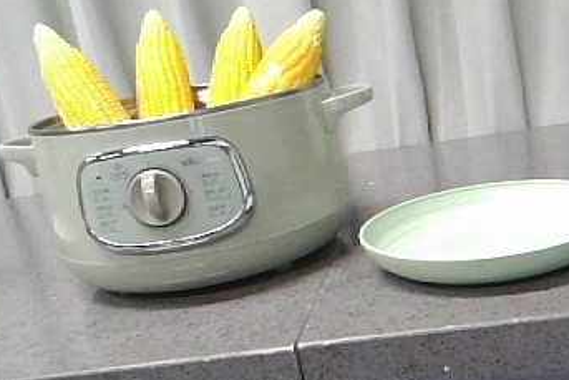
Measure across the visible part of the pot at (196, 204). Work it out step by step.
Physical size ≈ 12.4 cm
Edge pixels: (183, 114), (209, 284)
Size in the image = √((209 − 183)² + (284 − 114)²) = 172 px
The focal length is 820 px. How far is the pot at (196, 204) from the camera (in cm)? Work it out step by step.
Distance = focal length × physical size ÷ size in the image = 820 × 12.4 ÷ 172 = 59.1 cm
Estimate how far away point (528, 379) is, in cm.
52.7
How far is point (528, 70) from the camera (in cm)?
107.7
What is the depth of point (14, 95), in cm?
111.1
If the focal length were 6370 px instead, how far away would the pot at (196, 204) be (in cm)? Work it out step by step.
Distance = focal length × physical size ÷ size in the image = 6370 × 12.4 ÷ 172 = 459.2 cm
